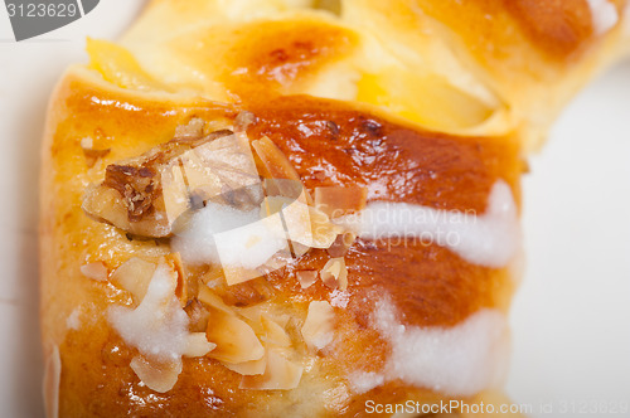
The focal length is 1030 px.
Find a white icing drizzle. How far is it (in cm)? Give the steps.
Position in the image: (449, 227)
Edge pixels: (342, 220), (519, 232)
Size in pixels = √((519 - 342)² + (232 - 220)²) = 177 px
Actual size ≈ 2.4 cm
Depth = focal length · actual size / size in pixels = 1030 · 2.4 / 177 = 14.0 cm
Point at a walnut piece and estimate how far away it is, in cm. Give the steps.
Position in the image: (174, 180)
Edge pixels: (86, 212), (251, 154)
Size in pixels = √((251 - 86)² + (212 - 154)²) = 175 px
Actual size ≈ 2.1 cm
Depth = focal length · actual size / size in pixels = 1030 · 2.1 / 175 = 12.4 cm
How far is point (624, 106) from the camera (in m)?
0.177
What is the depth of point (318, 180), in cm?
13.1
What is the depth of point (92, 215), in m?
0.125
